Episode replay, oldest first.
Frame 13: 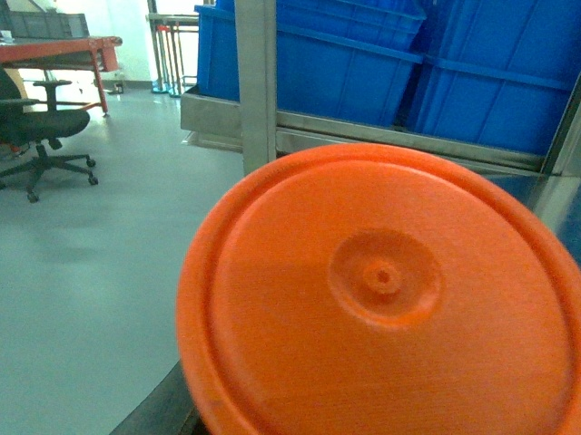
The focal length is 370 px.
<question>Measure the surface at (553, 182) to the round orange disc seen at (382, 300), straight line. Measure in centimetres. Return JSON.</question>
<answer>{"estimate_cm": 82.3}</answer>
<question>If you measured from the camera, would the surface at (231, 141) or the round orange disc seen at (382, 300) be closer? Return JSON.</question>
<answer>{"estimate": "round orange disc seen at (382, 300)"}</answer>
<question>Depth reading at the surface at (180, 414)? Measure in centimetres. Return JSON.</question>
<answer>{"estimate_cm": 6.8}</answer>
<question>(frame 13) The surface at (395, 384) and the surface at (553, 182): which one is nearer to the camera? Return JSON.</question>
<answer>{"estimate": "surface at (395, 384)"}</answer>
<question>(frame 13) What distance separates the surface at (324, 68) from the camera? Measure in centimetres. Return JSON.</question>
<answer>{"estimate_cm": 77.1}</answer>
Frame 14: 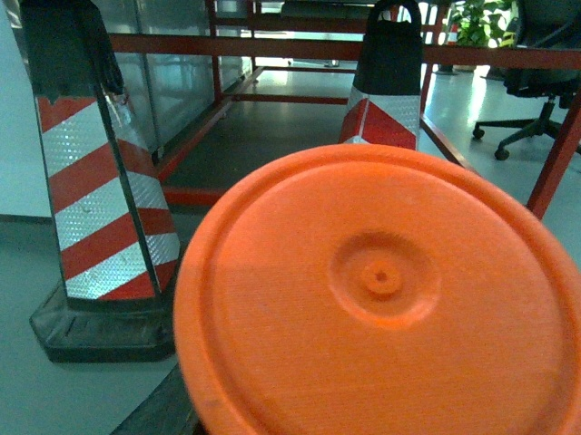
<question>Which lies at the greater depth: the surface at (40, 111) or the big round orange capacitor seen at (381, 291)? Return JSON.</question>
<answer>{"estimate": "surface at (40, 111)"}</answer>
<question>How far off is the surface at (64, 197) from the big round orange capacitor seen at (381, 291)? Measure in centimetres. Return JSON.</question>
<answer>{"estimate_cm": 73.3}</answer>
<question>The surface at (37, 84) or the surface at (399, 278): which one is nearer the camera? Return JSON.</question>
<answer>{"estimate": "surface at (399, 278)"}</answer>
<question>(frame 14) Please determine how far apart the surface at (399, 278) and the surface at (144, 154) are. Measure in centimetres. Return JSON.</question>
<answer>{"estimate_cm": 75.8}</answer>
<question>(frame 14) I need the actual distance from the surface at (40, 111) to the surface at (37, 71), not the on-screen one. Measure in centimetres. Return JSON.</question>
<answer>{"estimate_cm": 6.1}</answer>
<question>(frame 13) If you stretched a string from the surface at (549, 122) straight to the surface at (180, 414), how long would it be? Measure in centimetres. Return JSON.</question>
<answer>{"estimate_cm": 92.4}</answer>
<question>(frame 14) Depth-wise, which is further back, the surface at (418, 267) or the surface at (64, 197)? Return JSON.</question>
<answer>{"estimate": "surface at (64, 197)"}</answer>
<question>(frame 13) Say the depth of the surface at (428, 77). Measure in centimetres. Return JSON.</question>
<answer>{"estimate_cm": 75.1}</answer>
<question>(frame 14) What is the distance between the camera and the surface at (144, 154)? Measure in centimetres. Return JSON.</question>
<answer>{"estimate_cm": 73.8}</answer>
